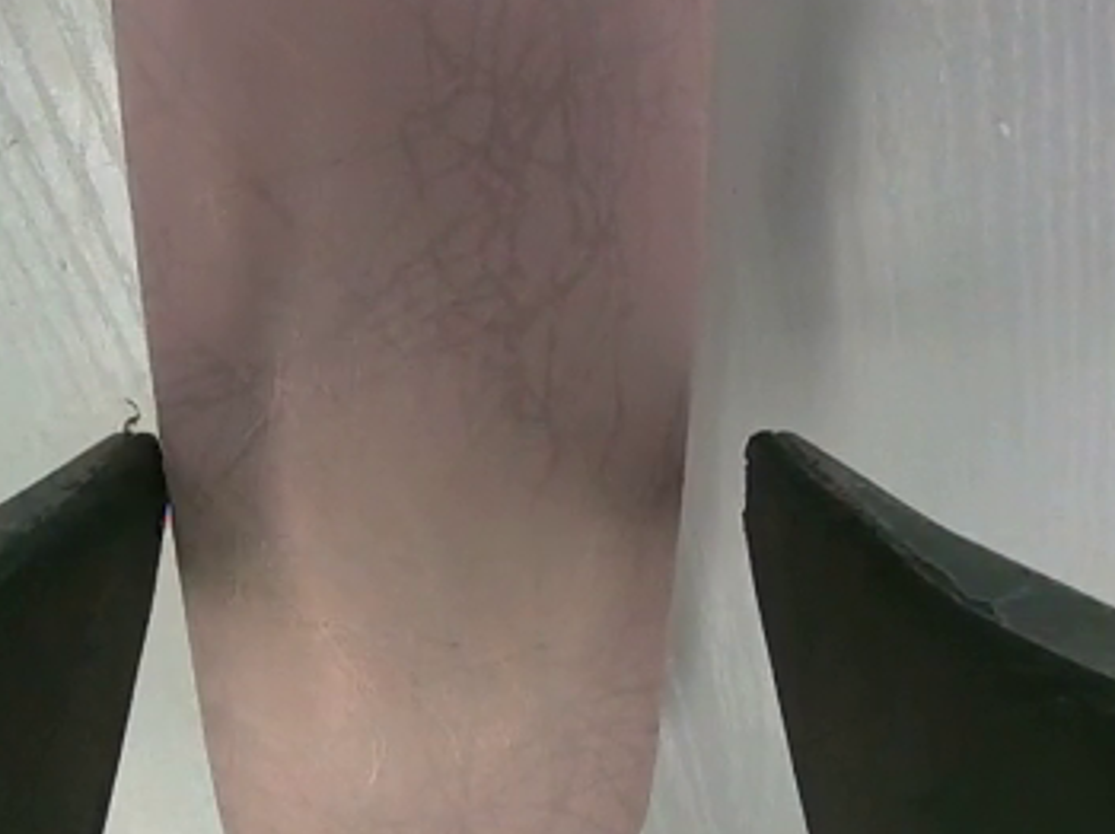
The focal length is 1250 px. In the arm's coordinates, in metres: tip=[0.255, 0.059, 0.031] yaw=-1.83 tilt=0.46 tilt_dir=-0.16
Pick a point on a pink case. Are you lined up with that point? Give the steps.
Pink case: pixel (406, 316)
Where the gripper would land: (453, 456)
Offset right in the picture ≈ -0.004 m
Offset up in the picture ≈ 0.025 m
Picture right, in the arm's axes = (cos(yaw), sin(yaw)) = (cos(-1.83), sin(-1.83)) = (-0.256, -0.967)
Picture up, in the arm's axes = (-sin(yaw), cos(yaw)) = (0.967, -0.256)
Move = offset right × picture right + offset up × picture up = -0.004 × (-0.256, -0.967) + 0.025 × (0.967, -0.256) = (0.025, -0.003) m
New position = tip + move = (0.255, 0.059) + (0.025, -0.003) = (0.280, 0.056) m
Length of the move = √(0.025² + (-0.003)²) = 0.025 m
Lined up (within 0.02 m)? 0.025 ≥ 0.02, so no
